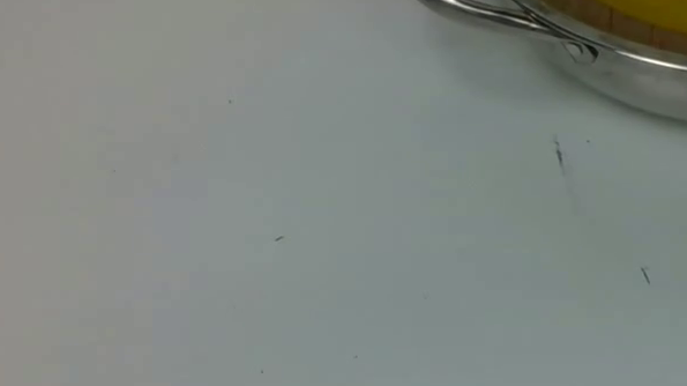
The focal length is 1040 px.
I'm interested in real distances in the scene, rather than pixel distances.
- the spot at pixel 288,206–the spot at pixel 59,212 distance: 3.8 inches.
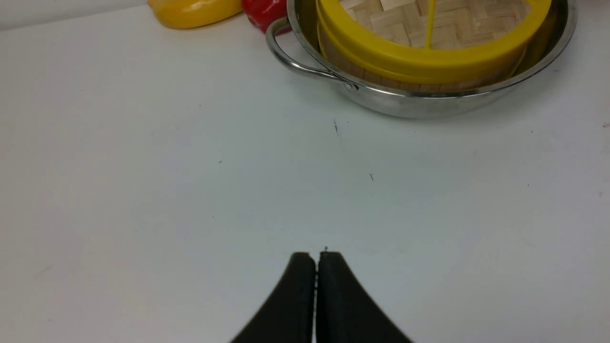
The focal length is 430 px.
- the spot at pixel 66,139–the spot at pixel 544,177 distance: 18.8 inches.
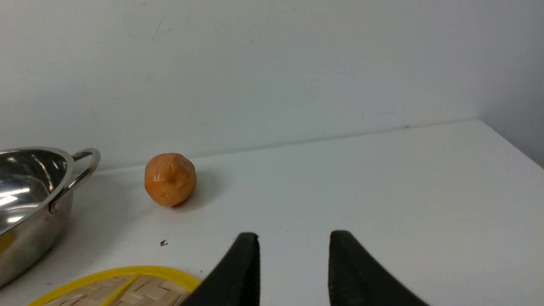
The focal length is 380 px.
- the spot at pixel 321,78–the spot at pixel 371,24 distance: 3.8 inches.
